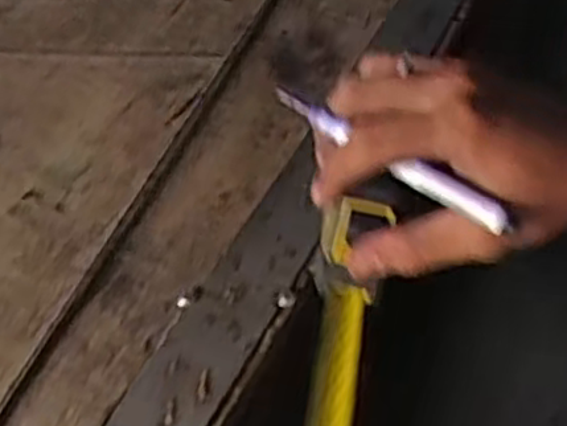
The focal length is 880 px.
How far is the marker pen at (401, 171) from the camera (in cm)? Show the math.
Opposite edges: (279, 99), (512, 226)
Physical span across the line of sight ≈ 12.2 cm
Span in pixels = sqrt((512 - 279)^2 + (226 - 99)^2) = 265 px
Distance from the camera = focal length * physical span / span in pixels = 880 * 12.2 / 265 = 40.5 cm
